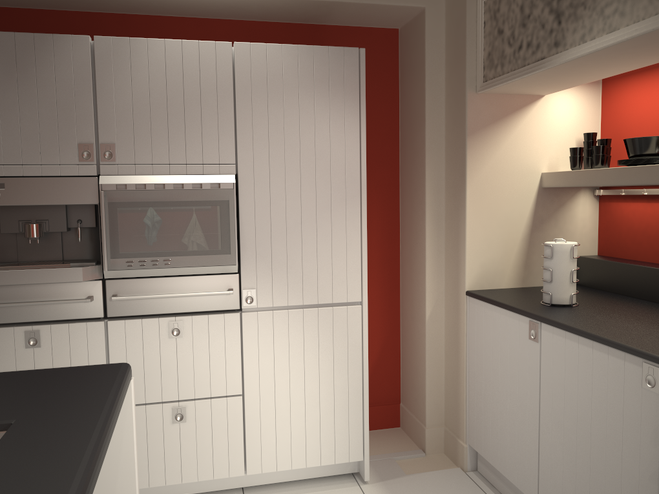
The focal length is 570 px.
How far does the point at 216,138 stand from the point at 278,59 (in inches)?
19.2

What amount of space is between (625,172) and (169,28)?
2.55 m

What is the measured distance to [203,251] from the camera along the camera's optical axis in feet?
8.94

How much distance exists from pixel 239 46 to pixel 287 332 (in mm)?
1407

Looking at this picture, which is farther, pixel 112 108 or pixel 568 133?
pixel 568 133

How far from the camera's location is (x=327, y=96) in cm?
282

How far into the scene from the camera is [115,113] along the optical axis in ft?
8.55

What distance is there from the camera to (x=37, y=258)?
2.77m

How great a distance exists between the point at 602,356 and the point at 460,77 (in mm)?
1670

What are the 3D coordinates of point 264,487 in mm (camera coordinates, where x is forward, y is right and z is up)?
(3050, -345, -1276)

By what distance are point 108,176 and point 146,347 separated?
2.69 feet

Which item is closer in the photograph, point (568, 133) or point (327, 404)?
point (327, 404)

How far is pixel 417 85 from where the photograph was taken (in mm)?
3383

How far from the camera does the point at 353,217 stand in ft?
9.54

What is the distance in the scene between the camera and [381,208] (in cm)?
371

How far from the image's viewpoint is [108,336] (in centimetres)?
268

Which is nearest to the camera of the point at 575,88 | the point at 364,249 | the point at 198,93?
the point at 198,93

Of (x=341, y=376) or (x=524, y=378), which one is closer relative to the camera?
(x=524, y=378)

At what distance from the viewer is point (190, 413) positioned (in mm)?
2801

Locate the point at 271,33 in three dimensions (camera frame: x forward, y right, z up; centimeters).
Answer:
(345, -35, 129)

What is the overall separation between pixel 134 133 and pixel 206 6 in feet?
3.22

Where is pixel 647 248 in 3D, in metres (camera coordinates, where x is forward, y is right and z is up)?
(2.94, 1.63, -0.01)

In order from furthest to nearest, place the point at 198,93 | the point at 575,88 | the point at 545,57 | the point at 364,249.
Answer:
the point at 575,88 → the point at 364,249 → the point at 198,93 → the point at 545,57
